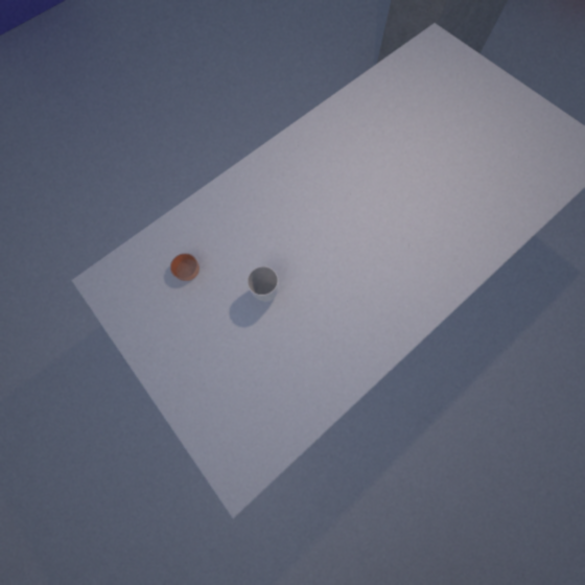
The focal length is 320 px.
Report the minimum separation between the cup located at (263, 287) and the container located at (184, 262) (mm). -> 114 millimeters
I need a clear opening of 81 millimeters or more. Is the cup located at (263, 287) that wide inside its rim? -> no
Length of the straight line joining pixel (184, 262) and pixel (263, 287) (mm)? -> 170 millimeters
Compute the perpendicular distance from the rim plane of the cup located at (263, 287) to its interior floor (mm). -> 65 millimeters
